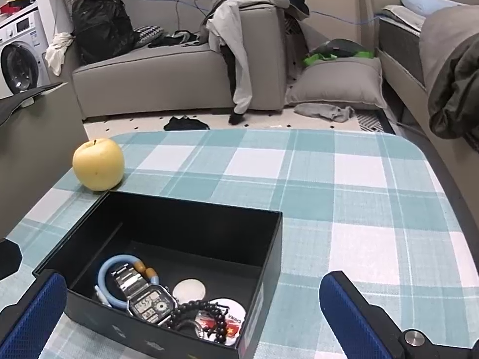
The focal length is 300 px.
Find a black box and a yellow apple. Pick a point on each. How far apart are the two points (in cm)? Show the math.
Black box: pixel (225, 246), depth ≈ 27.3 cm
Yellow apple: pixel (99, 164), depth ≈ 39.1 cm
Gap across the image ≈ 17.6 cm
Depth gap = 39.1 - 27.3 = 11.8 cm
Total distance = √(gap across the image² + depth gap²) = √(17.6² + 11.8²) = 21.2 cm
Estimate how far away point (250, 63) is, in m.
1.23
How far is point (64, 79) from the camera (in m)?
1.56
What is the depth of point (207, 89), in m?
1.37
